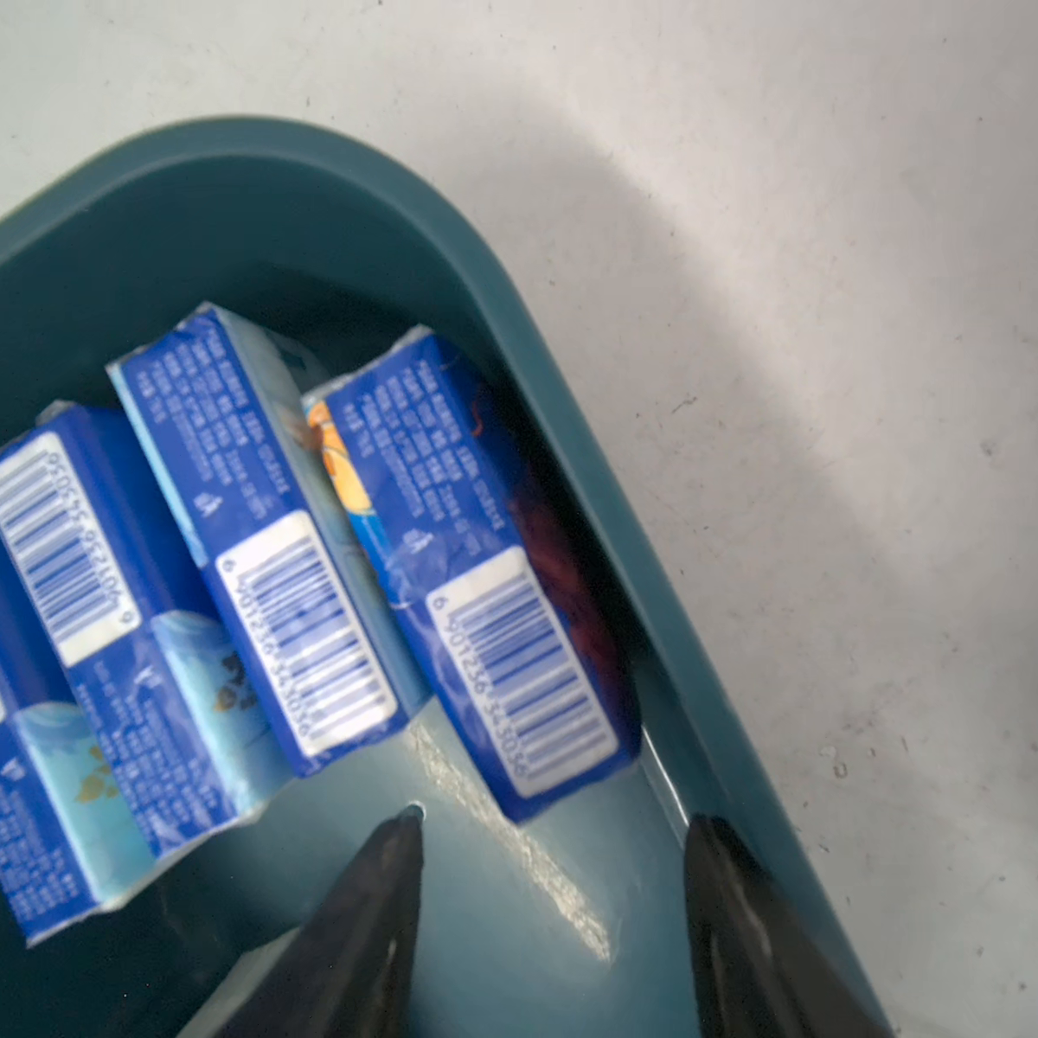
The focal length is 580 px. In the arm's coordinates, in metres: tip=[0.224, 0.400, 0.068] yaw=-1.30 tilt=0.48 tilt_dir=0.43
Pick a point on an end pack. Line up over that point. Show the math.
End pack: pixel (508, 611)
Where the gripper would land: (575, 739)
Gap right in the picture ~ -0.008 m
Gap up in the picture ~ 0.038 m
Picture right, in the arm's axes = (cos(yaw), sin(yaw)) = (cos(-1.30), sin(-1.30)) = (0.267, -0.964)
Picture up, in the arm's axes = (-sin(yaw), cos(yaw)) = (0.964, 0.267)
Move = gap right * picture right + gap up * picture up = -0.008 * (0.267, -0.964) + 0.038 * (0.964, 0.267) = (0.034, 0.018) m
Target = tip + move = (0.224, 0.400) + (0.034, 0.018) = (0.258, 0.418) m
Length of the move = sqrt(0.034**2 + 0.018**2) = 0.038 m
Lined up already (within 0.02 m)? 0.038 >= 0.02, so no
